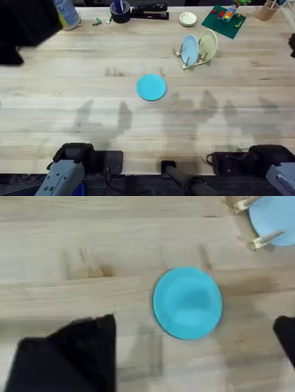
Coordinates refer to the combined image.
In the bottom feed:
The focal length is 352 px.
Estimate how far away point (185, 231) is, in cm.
34.1
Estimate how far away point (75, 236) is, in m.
0.317
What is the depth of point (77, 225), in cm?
31.9
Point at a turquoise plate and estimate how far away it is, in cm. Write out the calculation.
Position in the image: (186, 302)
Endpoints: (186, 267), (186, 339)
Apparent span = 339 - 267 = 72 px
True span ≈ 6.7 cm
Depth = focal length · true span / apparent span = 352 · 6.7 / 72 = 32.8 cm
